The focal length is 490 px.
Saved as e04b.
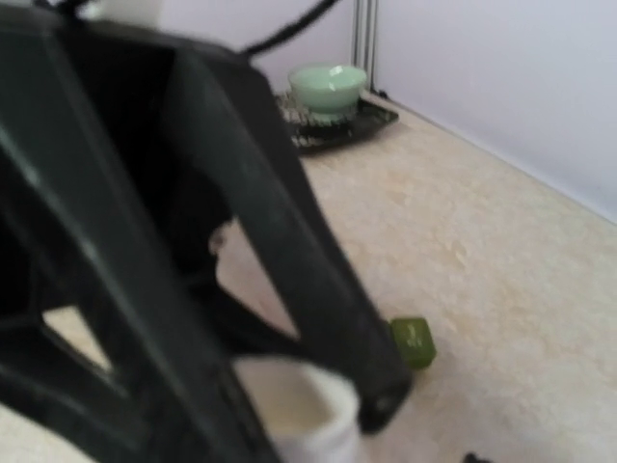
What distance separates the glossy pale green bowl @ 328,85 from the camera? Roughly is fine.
73 cm

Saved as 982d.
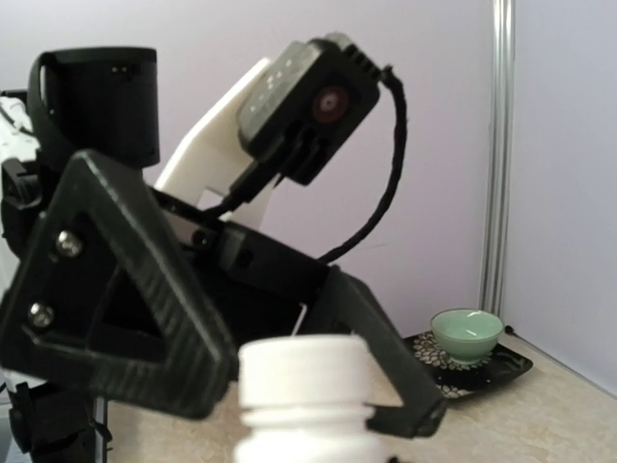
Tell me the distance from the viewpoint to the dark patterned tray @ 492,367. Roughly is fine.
74 cm

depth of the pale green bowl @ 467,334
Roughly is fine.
80 cm

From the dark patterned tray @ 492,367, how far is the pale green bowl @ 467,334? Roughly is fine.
8 cm

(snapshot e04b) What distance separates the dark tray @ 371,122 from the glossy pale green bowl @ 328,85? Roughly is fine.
9 cm

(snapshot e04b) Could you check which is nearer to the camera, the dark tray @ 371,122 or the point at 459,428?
The point at 459,428

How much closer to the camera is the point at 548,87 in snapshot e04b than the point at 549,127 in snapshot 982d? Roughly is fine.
19 cm

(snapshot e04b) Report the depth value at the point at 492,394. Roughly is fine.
34 cm

